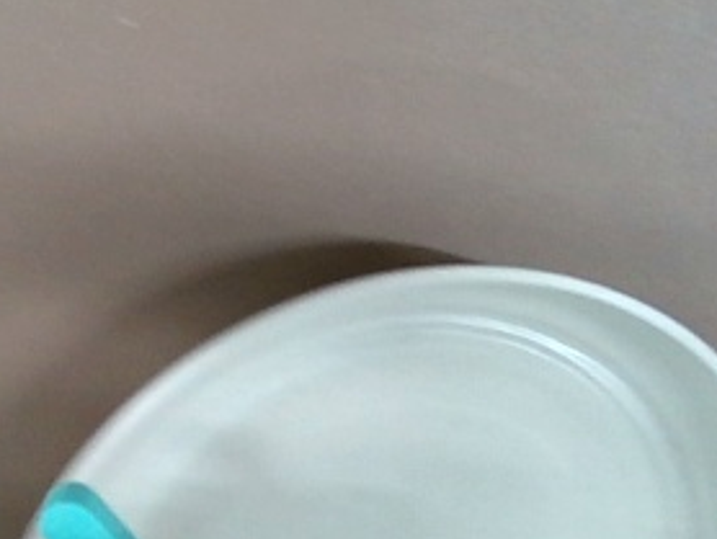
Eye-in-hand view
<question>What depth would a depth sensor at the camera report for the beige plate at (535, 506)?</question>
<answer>26 cm</answer>
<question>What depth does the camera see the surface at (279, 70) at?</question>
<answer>21 cm</answer>
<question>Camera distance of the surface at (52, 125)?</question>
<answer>20 cm</answer>
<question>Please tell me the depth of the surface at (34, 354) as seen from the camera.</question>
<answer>21 cm</answer>
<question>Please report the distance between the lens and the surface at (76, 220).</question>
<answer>21 cm</answer>
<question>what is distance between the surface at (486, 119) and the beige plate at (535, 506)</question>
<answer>10 cm</answer>
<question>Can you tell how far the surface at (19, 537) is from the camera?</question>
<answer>22 cm</answer>
